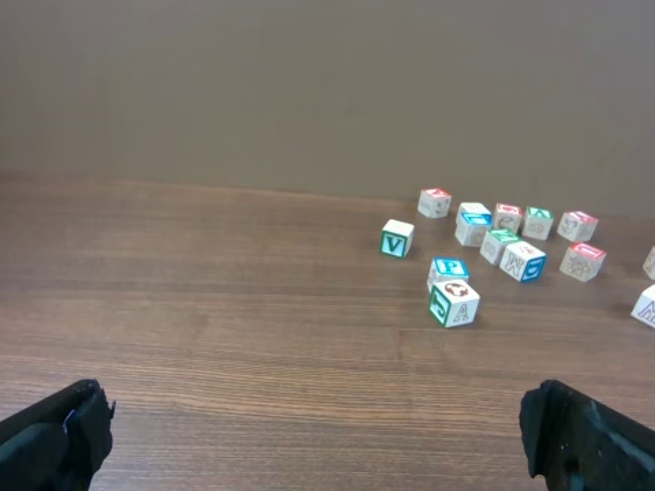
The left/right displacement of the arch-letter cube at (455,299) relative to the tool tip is 11.3 centimeters to the right.
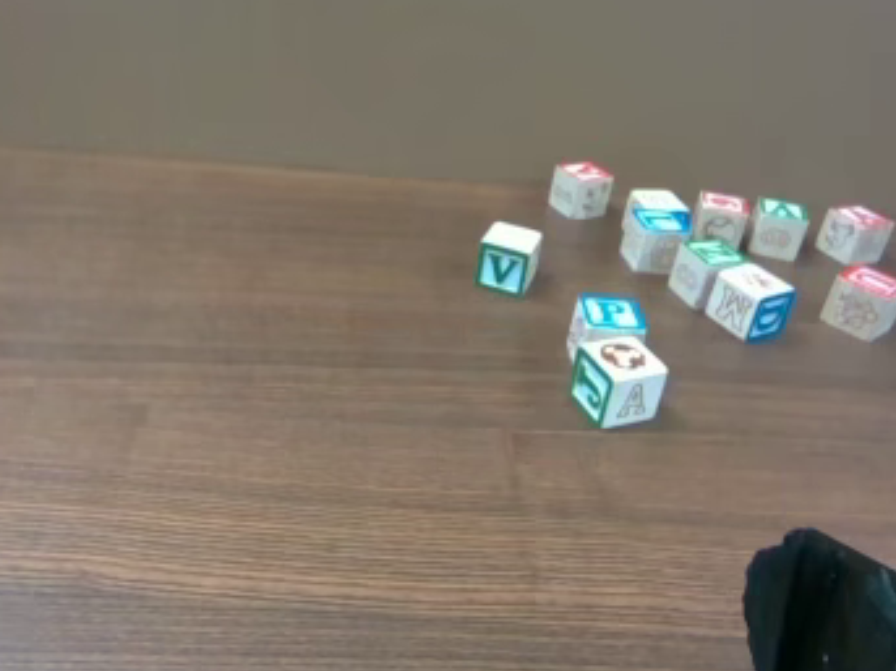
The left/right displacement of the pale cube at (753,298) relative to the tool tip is 20.7 centimeters to the right.
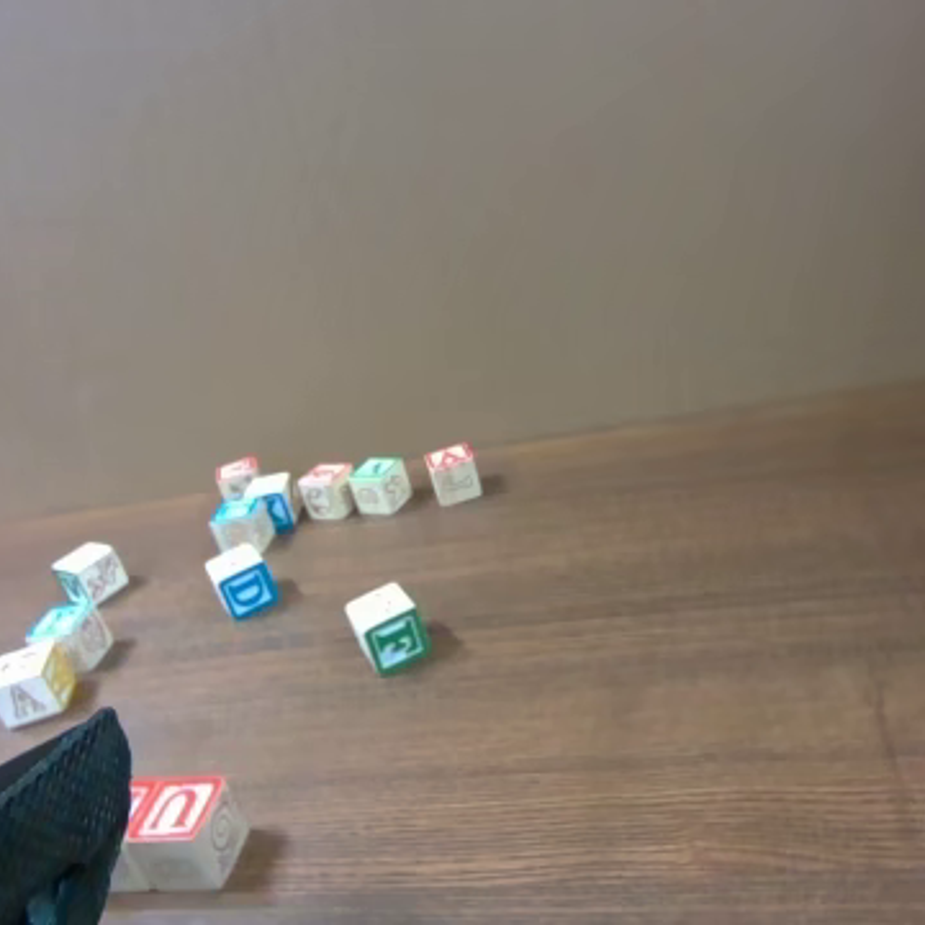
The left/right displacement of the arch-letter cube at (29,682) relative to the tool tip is 26.7 centimeters to the left.
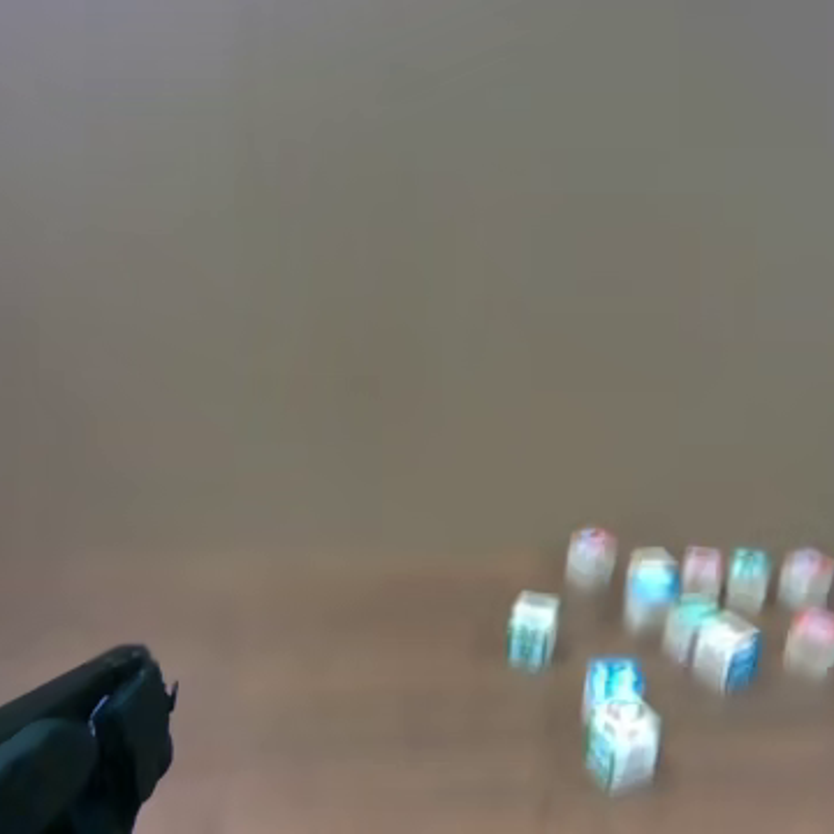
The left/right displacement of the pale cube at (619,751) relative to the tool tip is 4.9 centimeters to the right.
